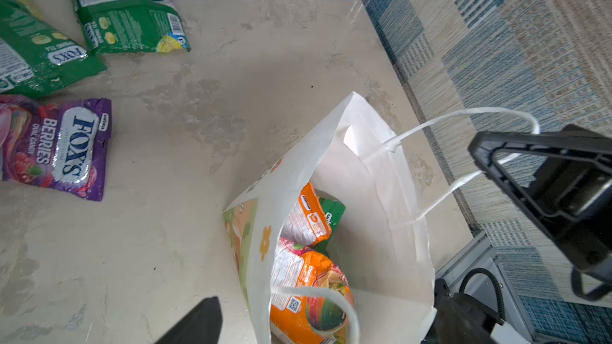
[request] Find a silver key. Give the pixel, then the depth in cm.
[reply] No silver key in view, so I can't say.
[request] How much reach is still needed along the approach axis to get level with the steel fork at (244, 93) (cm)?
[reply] This image doesn't seem to have a steel fork in it.
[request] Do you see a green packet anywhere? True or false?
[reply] true
